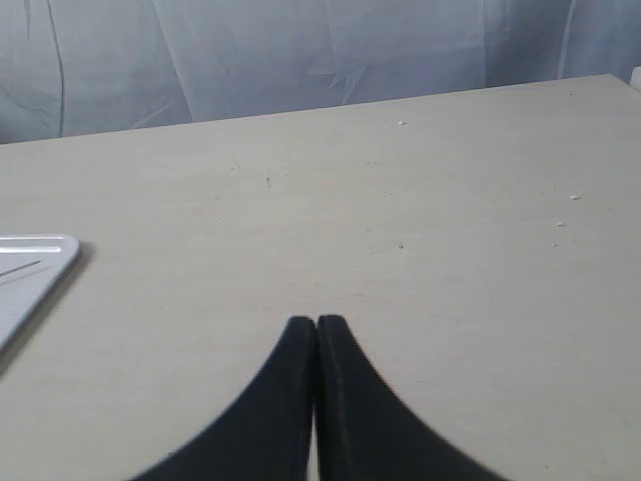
Depth to the spot at <228, 221>, please.
47.2cm.
What's the z-distance of the spot at <34, 163> from the camera?
64.0cm.
The spot at <310, 33> is how far from the camera?
72.3cm.
Has the spot at <298, 466> got more than 12cm of space between it and the camera? Answer yes or no.
No.
